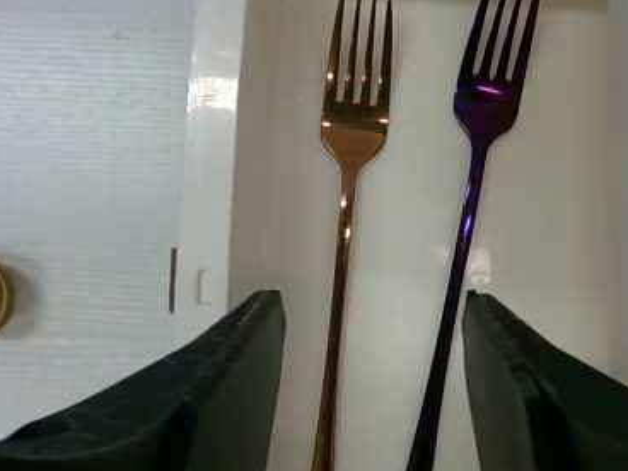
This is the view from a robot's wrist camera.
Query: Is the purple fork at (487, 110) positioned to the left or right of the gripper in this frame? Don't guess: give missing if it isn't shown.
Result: right
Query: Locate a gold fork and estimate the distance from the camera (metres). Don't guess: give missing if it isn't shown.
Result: (347, 232), 0.235 meters
